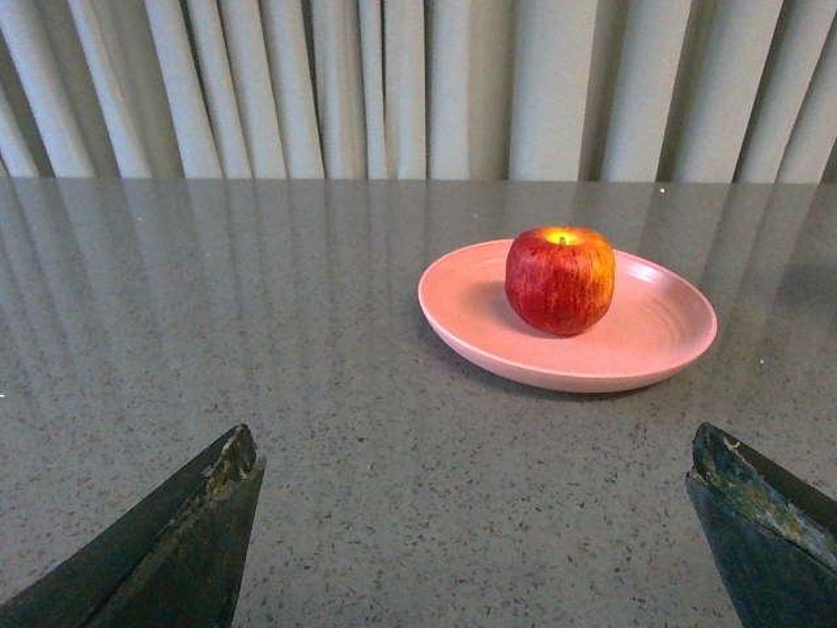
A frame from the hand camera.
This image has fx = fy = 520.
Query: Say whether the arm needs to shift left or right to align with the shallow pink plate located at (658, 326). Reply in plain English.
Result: In this image, the shallow pink plate located at (658, 326) sits on the gripper's right.
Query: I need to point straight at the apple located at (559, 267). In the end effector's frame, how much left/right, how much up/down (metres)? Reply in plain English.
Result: To line the gripper up with the apple located at (559, 267) in its own frame, it should move 0.076 m to the right and 0.060 m down.
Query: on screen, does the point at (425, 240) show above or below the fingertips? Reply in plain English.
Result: The point at (425, 240) appears above the fingertips in the image.
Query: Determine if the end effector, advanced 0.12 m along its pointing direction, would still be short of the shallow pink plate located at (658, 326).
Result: Yes.
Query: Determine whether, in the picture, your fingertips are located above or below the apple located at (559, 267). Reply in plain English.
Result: In the picture, the fingertips are below the apple located at (559, 267).
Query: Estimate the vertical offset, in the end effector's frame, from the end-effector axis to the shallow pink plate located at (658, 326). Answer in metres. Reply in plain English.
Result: The TCP, moving up or down in the gripper frame to center on the shallow pink plate located at (658, 326), needs to go 0.110 m down.
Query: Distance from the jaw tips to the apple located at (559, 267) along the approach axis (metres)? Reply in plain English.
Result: For the fingertips to be even with the apple located at (559, 267), the arm must advance 0.211 m.
